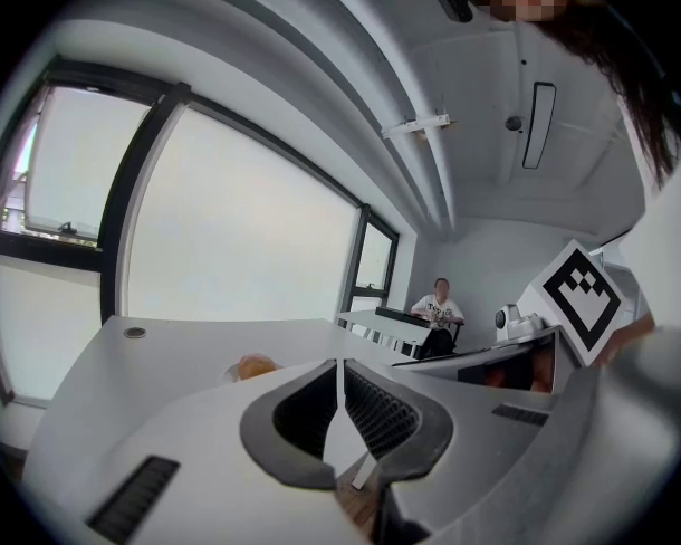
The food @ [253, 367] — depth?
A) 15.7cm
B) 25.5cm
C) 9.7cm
B) 25.5cm
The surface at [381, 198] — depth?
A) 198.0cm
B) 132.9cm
B) 132.9cm
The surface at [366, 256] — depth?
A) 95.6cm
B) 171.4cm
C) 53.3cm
B) 171.4cm
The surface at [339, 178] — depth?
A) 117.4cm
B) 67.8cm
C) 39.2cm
A) 117.4cm
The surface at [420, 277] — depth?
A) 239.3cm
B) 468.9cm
A) 239.3cm
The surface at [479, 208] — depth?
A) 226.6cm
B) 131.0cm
A) 226.6cm
